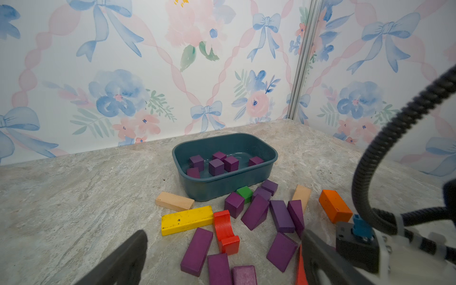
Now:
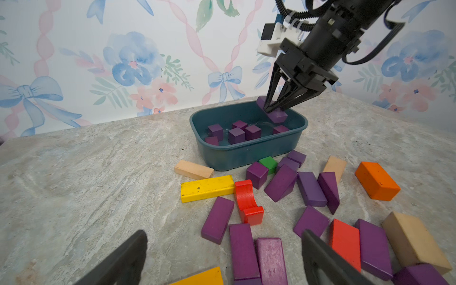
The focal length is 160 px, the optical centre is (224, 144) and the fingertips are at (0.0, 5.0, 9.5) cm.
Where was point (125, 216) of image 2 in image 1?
[102, 253]
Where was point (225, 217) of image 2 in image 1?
[204, 248]
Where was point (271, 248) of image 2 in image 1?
[246, 276]
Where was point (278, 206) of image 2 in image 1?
[254, 234]
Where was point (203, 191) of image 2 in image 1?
[184, 223]
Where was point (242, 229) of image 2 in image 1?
[220, 259]
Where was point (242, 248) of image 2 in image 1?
[220, 279]
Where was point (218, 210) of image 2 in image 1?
[197, 241]
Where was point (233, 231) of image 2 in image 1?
[211, 262]
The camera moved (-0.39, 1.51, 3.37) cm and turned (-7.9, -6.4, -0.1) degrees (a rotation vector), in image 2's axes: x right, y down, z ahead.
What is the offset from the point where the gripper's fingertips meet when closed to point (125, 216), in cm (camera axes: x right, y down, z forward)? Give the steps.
In image 1: (102, 253)
Lens distortion: small, but non-square pixels can throw off triangulation
Depth by eye ≈ 24.4 cm
Right of the camera ≈ -15.2 cm
Down from the camera ≈ 10.2 cm
From the fingertips = (right, down, depth) - fingertips = (-15.2, 10.2, 24.4) - (0.0, 5.0, 9.5) = (-15.2, 5.2, 14.9) cm
Would the fingertips close on that exact spot? no
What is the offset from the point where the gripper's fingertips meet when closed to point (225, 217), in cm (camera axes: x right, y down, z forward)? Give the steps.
In image 1: (204, 248)
Lens distortion: small
Without the rotation = (204, 248) rotated by (7.9, 6.4, 0.1) degrees = (223, 218)
Disparity in x = 223 - 225 = -2 px, too small to triangulate
Depth by eye ≈ 22.7 cm
Right of the camera ≈ 0.1 cm
Down from the camera ≈ 9.7 cm
From the fingertips = (right, down, depth) - fingertips = (0.1, 9.7, 22.7) - (0.0, 5.0, 9.5) = (0.1, 4.7, 13.2) cm
Would the fingertips close on that exact spot? no
